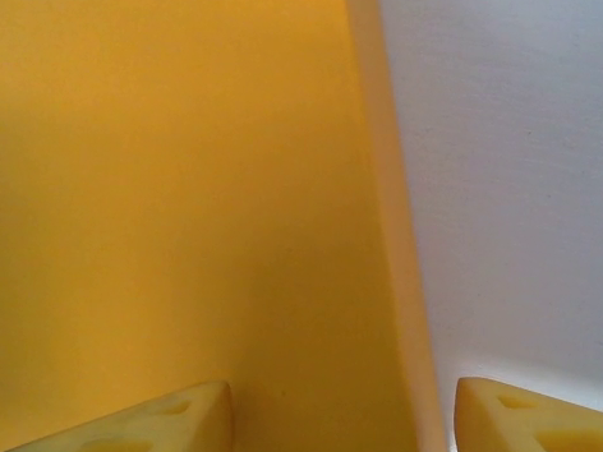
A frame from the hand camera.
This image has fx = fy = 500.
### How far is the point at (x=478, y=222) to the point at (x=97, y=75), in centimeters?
8.9 centimeters

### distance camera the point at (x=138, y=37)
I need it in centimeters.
10.2 centimeters

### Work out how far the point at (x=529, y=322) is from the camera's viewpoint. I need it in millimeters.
111 millimeters

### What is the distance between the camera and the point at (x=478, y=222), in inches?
4.4 inches

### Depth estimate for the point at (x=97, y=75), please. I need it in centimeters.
10.6 centimeters

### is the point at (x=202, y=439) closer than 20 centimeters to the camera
yes

